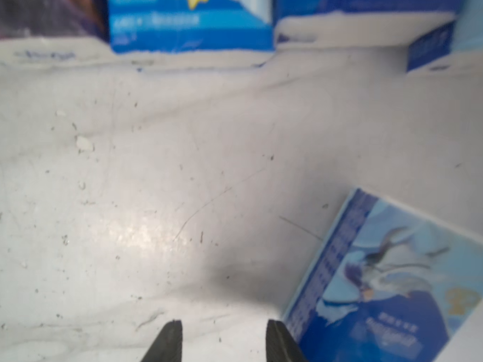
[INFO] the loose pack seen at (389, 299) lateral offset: 5.8cm right
